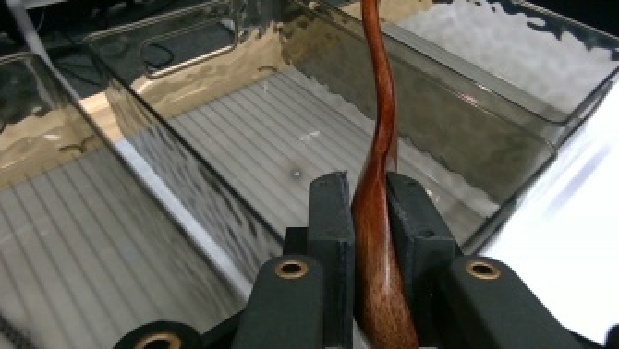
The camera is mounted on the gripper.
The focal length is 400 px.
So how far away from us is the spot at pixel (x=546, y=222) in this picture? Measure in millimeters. 273 mm
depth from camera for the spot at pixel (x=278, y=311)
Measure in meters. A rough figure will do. 0.06 m
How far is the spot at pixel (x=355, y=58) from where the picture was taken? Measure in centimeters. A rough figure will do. 30 cm
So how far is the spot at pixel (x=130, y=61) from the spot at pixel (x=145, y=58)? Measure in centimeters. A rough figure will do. 1 cm
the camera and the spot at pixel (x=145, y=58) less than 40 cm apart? yes
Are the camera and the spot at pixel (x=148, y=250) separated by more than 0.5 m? no
